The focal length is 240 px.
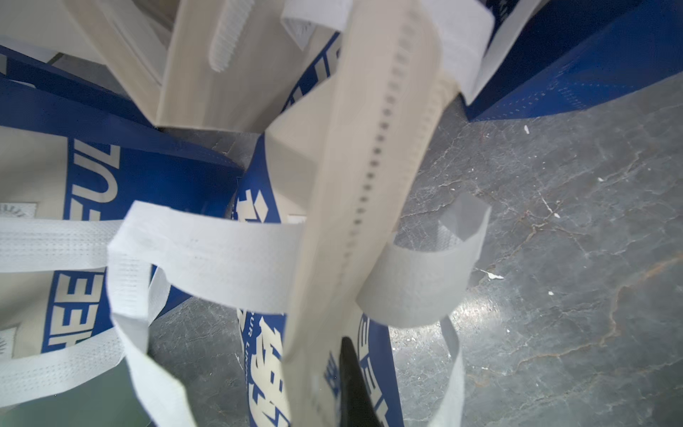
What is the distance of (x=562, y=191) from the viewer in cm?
24.7

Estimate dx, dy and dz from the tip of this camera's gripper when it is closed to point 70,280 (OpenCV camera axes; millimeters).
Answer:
(-198, -3, 83)

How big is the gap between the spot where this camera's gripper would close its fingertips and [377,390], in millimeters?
58

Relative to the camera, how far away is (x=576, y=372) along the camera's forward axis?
255mm

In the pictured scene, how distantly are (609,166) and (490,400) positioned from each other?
0.27 m

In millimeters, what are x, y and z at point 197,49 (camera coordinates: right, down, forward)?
(-46, -51, 81)

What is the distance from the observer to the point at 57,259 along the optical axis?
12.2 cm

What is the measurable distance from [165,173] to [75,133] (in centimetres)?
6.3

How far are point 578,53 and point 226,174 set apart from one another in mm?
323

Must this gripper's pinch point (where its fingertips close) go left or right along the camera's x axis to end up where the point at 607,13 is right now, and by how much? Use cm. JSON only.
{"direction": "right", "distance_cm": 12.1}

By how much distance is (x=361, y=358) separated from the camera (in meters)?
0.13

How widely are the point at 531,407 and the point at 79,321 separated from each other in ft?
1.48

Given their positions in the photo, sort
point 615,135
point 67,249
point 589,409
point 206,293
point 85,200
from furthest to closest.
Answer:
point 589,409, point 615,135, point 85,200, point 67,249, point 206,293

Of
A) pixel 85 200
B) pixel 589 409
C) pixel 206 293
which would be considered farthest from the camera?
pixel 589 409

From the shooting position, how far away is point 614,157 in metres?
0.23

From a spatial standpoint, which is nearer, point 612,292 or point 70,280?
point 70,280

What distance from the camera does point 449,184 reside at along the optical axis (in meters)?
0.27

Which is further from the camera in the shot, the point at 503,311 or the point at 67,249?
the point at 503,311

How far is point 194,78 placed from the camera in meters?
0.09

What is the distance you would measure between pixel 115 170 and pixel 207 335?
0.28 metres

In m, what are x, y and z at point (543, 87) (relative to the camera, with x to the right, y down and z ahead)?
(0.169, -0.095, 0.193)

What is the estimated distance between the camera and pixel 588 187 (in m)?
0.24

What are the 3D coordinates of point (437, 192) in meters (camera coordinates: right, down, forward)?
(0.119, -0.022, 0.277)

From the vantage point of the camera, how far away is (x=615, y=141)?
234 mm

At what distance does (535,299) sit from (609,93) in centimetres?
19.3

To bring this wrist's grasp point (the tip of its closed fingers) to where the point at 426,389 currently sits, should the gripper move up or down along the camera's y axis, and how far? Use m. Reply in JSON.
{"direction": "down", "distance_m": 0.153}
